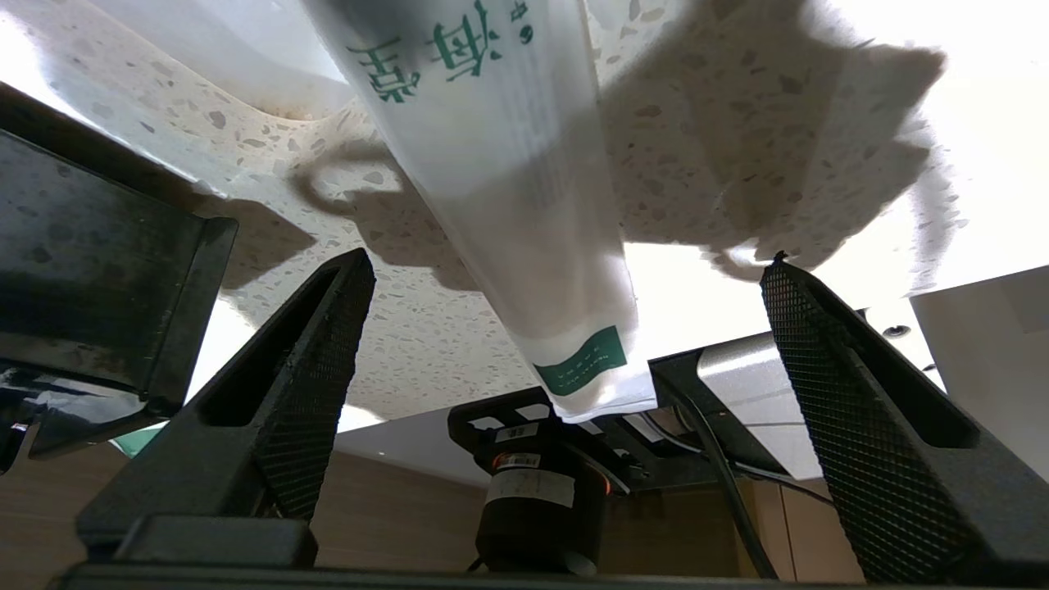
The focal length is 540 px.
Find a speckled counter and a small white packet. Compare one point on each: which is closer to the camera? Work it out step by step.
Speckled counter: at (392, 343), depth ≈ 18.8 cm
Small white packet: at (525, 204), depth ≈ 9.8 cm
Comparison: 9.8 < 18.8
Closer to the camera: small white packet
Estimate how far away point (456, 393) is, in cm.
23.2
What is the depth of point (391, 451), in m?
1.41
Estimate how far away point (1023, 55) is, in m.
0.08
